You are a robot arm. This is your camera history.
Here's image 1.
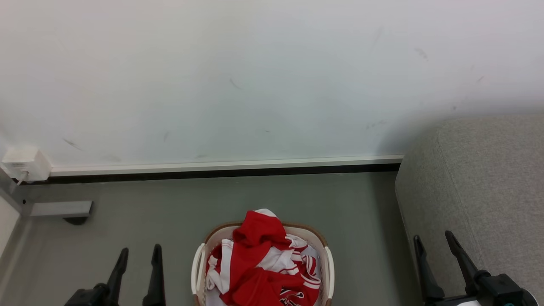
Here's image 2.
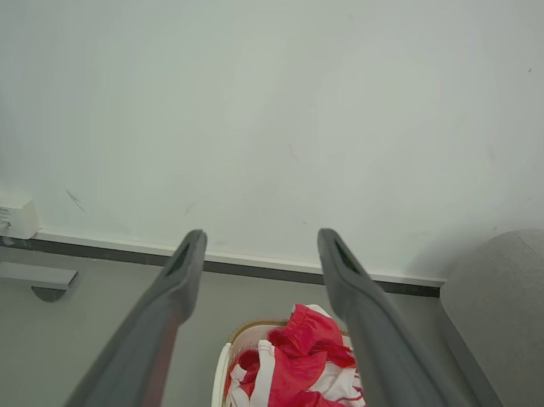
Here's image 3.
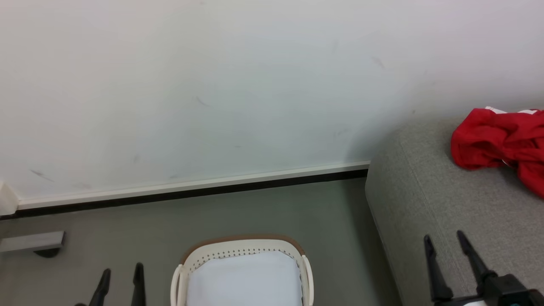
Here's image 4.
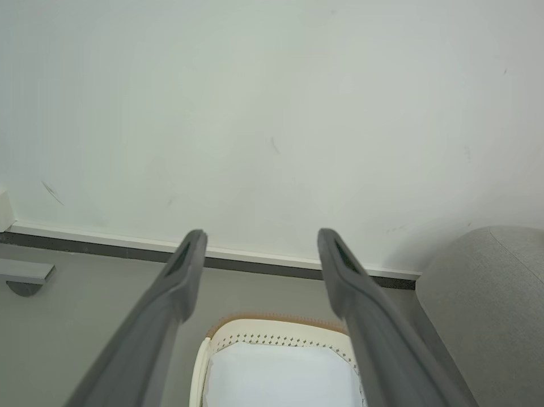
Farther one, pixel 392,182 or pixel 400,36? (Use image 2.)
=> Pixel 392,182.
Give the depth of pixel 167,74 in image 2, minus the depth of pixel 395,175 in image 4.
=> -14.9 cm.
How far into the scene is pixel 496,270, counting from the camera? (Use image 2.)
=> 55.0 cm.
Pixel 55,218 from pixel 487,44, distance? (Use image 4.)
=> 98.2 cm.
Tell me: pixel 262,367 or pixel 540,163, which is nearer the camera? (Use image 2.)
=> Pixel 262,367.
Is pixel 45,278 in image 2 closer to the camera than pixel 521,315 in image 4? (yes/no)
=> No.
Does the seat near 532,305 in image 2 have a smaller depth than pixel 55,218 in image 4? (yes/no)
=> Yes.
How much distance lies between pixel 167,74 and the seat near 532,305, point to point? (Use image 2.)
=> 75.6 cm.
